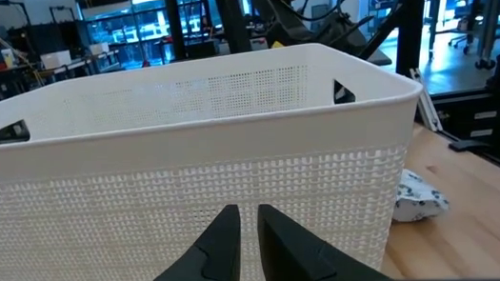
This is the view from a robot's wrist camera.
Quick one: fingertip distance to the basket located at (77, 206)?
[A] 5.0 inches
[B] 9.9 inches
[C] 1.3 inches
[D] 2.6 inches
[A] 5.0 inches

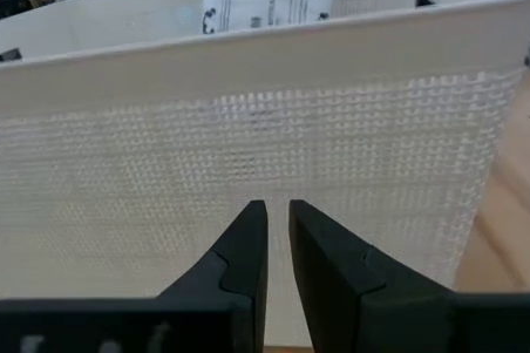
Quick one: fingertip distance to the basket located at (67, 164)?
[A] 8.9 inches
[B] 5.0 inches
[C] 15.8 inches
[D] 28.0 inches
[B] 5.0 inches

